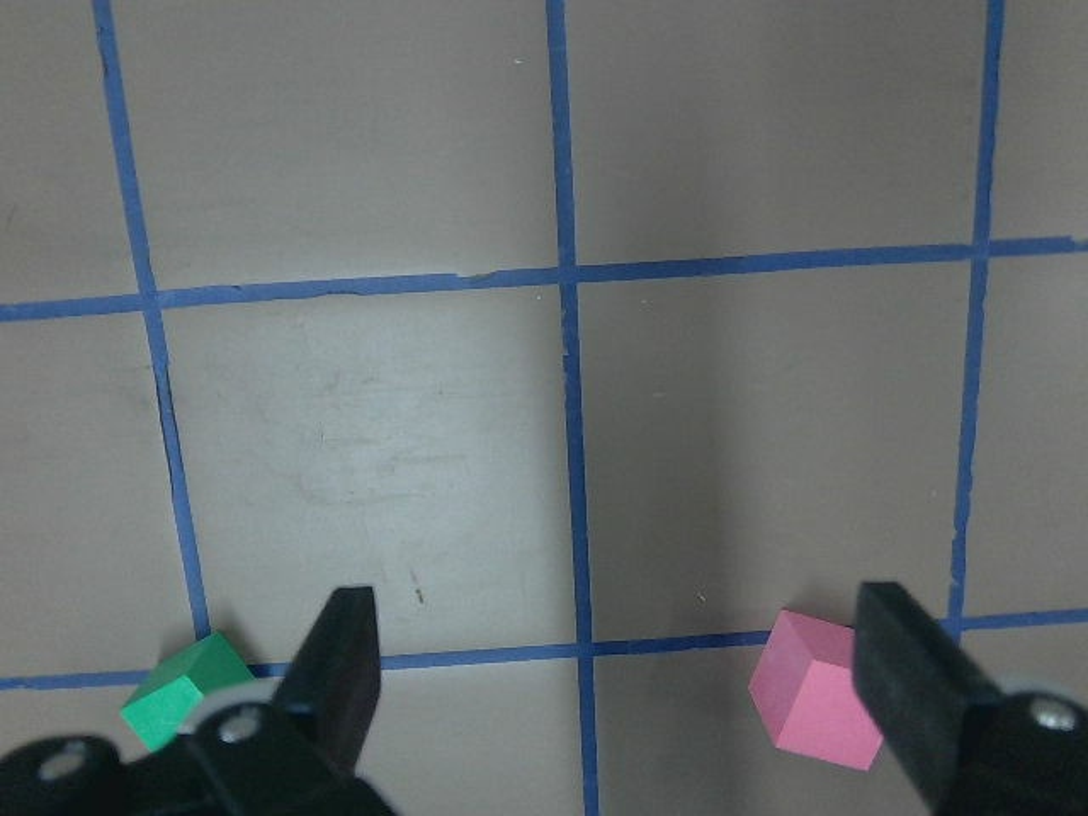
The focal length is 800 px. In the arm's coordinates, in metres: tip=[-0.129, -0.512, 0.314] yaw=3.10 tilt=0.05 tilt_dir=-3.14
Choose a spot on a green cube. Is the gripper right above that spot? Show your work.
Green cube: at (206, 667)
Spot straight below the gripper: (564, 362)
Offset right in the picture ~ -0.218 m
Offset up in the picture ~ -0.176 m
Picture right, in the arm's axes = (cos(yaw), sin(yaw)) = (cos(3.10), sin(3.10)) = (-0.999, 0.042)
Picture up, in the arm's axes = (-sin(yaw), cos(yaw)) = (-0.042, -0.999)
Move = offset right * picture right + offset up * picture up = -0.218 * (-0.999, 0.042) + (-0.176) * (-0.042, -0.999) = (0.225, 0.167) m
Goal = tip + move = (-0.129, -0.512) + (0.225, 0.167) = (0.096, -0.345) m
Distance to move = sqrt(0.225**2 + 0.167**2) = 0.280 m
Lined up (within 0.02 m)? 0.280 >= 0.02, so no
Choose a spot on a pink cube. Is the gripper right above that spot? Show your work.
Pink cube: at (813, 714)
Spot straight below the gripper: (564, 362)
Offset right in the picture ~ 0.138 m
Offset up in the picture ~ -0.199 m
Picture right, in the arm's axes = (cos(yaw), sin(yaw)) = (cos(3.10), sin(3.10)) = (-0.999, 0.042)
Picture up, in the arm's axes = (-sin(yaw), cos(yaw)) = (-0.042, -0.999)
Move = offset right * picture right + offset up * picture up = 0.138 * (-0.999, 0.042) + (-0.199) * (-0.042, -0.999) = (-0.130, 0.205) m
Goal = tip + move = (-0.129, -0.512) + (-0.130, 0.205) = (-0.259, -0.307) m
Distance to move = sqrt((-0.130)**2 + 0.205**2) = 0.243 m
Lined up (within 0.02 m)? 0.243 >= 0.02, so no
